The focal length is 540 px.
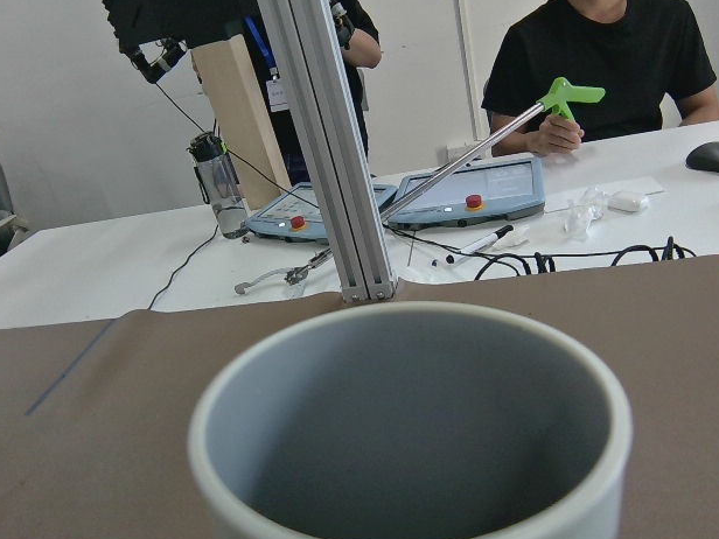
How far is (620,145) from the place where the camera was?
115.4 centimetres

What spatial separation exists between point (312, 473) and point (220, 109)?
120.1 cm

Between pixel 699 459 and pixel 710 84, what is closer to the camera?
pixel 699 459

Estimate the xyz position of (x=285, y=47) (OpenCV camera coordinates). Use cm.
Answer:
(-7.2, -21.5, 52.1)

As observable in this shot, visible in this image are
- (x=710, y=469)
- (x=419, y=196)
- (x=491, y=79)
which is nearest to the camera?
(x=710, y=469)

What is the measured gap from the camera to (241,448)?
0.125m

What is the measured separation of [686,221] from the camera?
2.785 ft

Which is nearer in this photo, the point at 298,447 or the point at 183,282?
the point at 298,447

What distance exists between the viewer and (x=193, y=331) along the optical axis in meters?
0.715

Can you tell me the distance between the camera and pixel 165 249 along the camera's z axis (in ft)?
4.174

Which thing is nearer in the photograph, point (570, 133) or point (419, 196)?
point (419, 196)

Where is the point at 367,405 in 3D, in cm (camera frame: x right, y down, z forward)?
(0.2, 3.7, 14.9)

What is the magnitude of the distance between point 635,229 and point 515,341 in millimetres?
833

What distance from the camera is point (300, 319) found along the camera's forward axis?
67.7 cm

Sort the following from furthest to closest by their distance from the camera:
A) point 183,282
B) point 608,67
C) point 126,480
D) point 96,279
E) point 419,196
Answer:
point 608,67
point 96,279
point 183,282
point 419,196
point 126,480

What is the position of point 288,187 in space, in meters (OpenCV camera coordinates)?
(-0.181, -0.211, 1.381)

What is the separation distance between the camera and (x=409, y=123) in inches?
96.51

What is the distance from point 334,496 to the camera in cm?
15.3

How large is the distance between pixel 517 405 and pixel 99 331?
2.481 ft

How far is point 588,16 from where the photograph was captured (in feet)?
4.212

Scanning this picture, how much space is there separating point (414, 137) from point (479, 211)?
158.4 cm

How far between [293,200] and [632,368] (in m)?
0.897

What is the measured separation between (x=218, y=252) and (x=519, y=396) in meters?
1.094
